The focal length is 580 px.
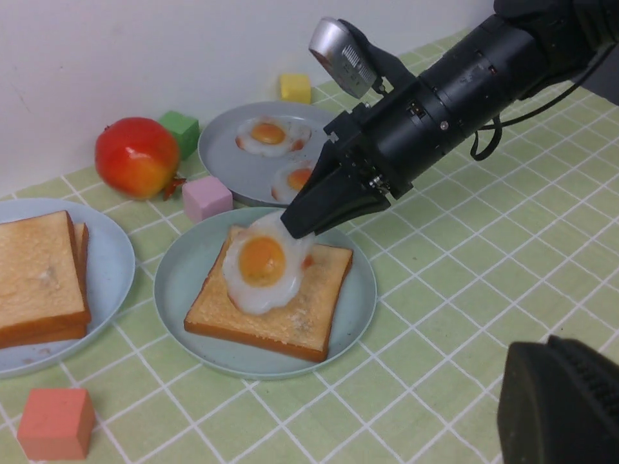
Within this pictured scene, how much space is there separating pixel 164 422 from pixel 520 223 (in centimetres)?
40.6

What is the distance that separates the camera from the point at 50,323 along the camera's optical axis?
1.450 feet

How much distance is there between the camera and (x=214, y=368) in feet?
1.447

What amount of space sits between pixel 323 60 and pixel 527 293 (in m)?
0.294

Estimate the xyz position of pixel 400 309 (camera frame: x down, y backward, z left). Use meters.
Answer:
(0.068, -0.513, -0.080)

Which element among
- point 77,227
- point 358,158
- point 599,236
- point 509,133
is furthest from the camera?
point 509,133

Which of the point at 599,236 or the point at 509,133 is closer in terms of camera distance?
the point at 599,236

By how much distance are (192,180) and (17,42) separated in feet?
0.651

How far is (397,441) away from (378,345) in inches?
3.28

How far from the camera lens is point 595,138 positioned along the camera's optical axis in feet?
2.442

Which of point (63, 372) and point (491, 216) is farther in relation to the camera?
point (491, 216)

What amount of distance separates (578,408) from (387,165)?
30.8 centimetres

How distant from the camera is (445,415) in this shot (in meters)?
0.440

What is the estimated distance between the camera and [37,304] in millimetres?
447

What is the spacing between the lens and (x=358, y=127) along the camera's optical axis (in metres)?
0.382

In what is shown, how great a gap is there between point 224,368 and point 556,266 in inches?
13.40

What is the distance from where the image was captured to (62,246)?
1.598 ft

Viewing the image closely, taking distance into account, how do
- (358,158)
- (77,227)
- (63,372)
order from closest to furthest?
(358,158) < (63,372) < (77,227)

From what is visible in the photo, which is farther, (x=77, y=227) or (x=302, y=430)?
(x=77, y=227)

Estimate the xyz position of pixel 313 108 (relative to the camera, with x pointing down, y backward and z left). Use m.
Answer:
(-0.148, -0.700, -0.005)

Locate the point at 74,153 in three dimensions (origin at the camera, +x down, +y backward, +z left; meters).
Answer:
(-0.080, -0.600, 0.239)

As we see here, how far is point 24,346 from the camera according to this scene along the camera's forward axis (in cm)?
45.2

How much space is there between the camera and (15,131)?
21.56 inches
